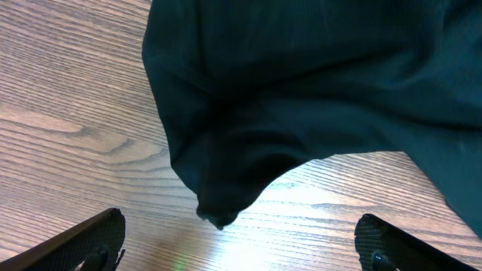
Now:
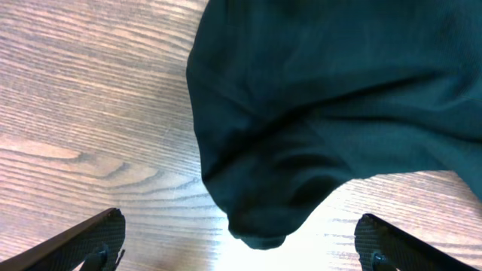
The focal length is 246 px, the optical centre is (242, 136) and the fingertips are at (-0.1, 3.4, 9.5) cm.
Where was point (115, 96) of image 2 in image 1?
[121, 68]
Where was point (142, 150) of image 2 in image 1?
[147, 127]
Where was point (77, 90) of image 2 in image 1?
[80, 60]
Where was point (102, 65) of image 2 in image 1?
[107, 34]
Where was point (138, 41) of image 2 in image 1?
[145, 8]
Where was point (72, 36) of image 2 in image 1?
[75, 1]
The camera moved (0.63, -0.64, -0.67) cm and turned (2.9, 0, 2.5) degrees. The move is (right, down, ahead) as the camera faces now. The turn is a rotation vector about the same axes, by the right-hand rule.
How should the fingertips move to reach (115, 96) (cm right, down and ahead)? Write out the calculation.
Match in image 1: (121, 68)
Lens distortion: small
With the camera's turn undone = (121, 68) rotated by (-2.9, 0, -2.5) degrees = (120, 86)
Parallax in y = 86 - 96 = -10 px
Pixels from centre = 86 - 136 = -50 px
Depth = (focal length * move down - pixels from centre * move ahead) / parallax = (246 * (-0.64) - (-50) * (-0.67)) / (-10) = (-157.44 - 33.5) / (-10) = -190.94 / (-10) = 19.1 cm
Right of the camera = (x - centre x) * depth / focal length = (115 - 242) * 19.1 / 246 = -9.9 cm
Down from the camera = (y - centre y) * depth / focal length = (96 - 136) * 19.1 / 246 = -3.1 cm
Offset = (right, down, depth) - fingertips = (-9.9, -3.1, 19.1) - (-0.1, 3.4, 9.5) = (-9.8, -6.5, 9.6) cm
Between the fingers? no
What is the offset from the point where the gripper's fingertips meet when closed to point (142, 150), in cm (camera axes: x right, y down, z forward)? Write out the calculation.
Match in image 1: (147, 127)
Lens distortion: small
With the camera's turn undone = (147, 127) rotated by (-2.9, 0, -2.5) degrees = (147, 144)
Parallax in y = 144 - 150 = -6 px, too small to triangulate
Depth ≈ 20.3 cm
Right of the camera = (x - centre x) * depth / focal length = (142 - 242) * 20.3 / 246 = -8.3 cm
Down from the camera = (y - centre y) * depth / focal length = (150 - 136) * 20.3 / 246 = 1.2 cm
Offset = (right, down, depth) - fingertips = (-8.3, 1.2, 20.3) - (-0.1, 3.4, 9.5) = (-8.2, -2.2, 10.8) cm
Between the fingers? no
